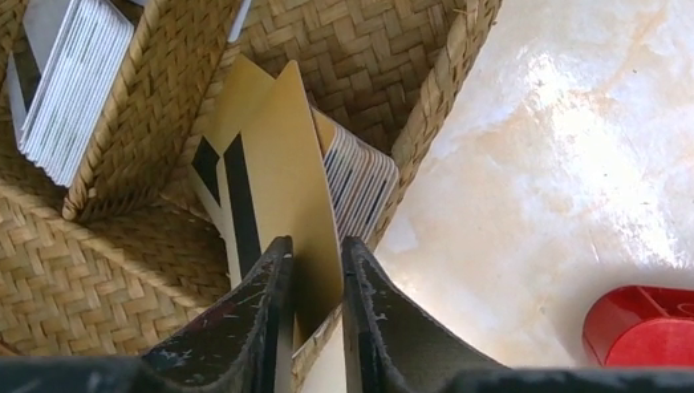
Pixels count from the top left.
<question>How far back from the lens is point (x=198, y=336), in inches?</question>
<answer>Approx. 3.3 inches</answer>
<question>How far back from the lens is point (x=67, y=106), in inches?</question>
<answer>Approx. 6.6 inches</answer>
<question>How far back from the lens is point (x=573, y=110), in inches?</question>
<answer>Approx. 8.0 inches</answer>
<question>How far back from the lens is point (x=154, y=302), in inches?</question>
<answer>Approx. 9.5 inches</answer>
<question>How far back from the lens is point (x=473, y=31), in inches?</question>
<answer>Approx. 6.0 inches</answer>
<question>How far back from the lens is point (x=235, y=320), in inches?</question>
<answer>Approx. 3.6 inches</answer>
